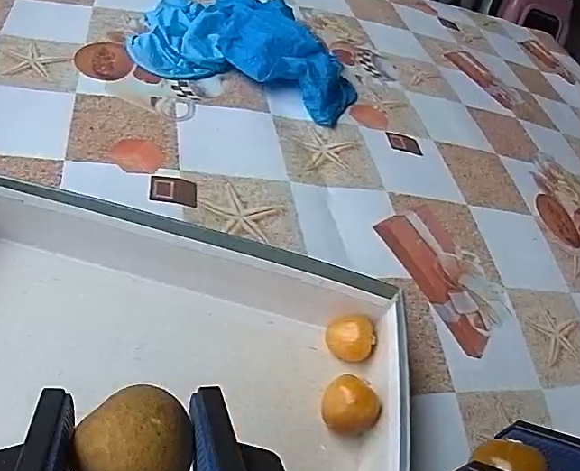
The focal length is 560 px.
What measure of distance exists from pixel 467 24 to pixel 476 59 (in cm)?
10.0

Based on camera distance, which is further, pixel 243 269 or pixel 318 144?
pixel 318 144

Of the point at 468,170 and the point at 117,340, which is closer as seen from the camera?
the point at 117,340

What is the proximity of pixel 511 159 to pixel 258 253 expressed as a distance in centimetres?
28.7

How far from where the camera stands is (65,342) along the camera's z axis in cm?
20.1

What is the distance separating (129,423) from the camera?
100 millimetres

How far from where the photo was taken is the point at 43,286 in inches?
8.48

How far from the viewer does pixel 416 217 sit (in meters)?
0.330

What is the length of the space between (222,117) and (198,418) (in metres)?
0.258

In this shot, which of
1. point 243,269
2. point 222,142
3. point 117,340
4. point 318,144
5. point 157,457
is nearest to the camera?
point 157,457

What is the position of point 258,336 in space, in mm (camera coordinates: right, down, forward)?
(-13, 43, 236)

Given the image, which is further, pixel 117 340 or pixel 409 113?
pixel 409 113

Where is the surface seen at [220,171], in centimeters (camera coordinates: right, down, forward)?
(-3.8, -3.5, 30.5)

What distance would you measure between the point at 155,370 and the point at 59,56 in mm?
244

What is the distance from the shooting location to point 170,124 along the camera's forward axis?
0.323m

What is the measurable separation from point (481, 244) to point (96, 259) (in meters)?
0.229

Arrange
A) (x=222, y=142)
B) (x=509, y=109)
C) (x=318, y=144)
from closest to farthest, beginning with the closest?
(x=222, y=142), (x=318, y=144), (x=509, y=109)

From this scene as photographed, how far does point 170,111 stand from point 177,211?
88 mm

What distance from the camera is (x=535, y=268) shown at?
1.110ft

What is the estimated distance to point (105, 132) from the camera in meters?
0.301

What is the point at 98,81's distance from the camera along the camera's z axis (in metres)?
0.333

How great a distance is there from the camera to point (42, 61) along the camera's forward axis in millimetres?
332

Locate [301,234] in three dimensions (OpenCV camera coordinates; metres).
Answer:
(0.006, -0.001, 0.291)
